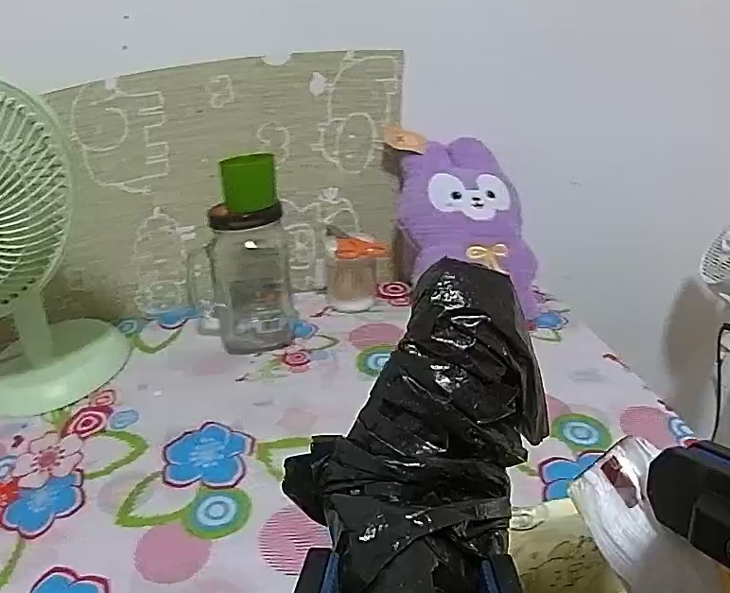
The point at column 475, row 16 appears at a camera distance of 617 mm.
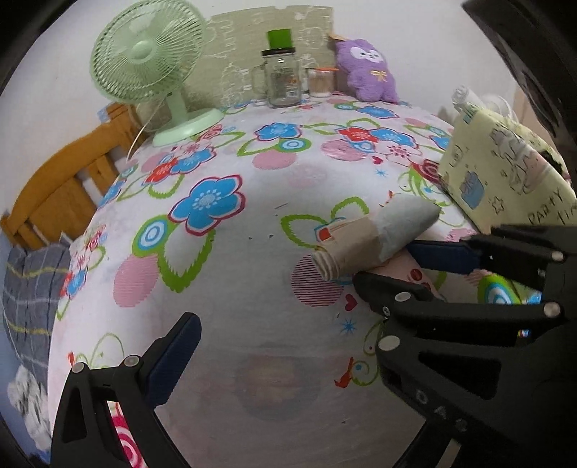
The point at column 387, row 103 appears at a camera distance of 412 mm.
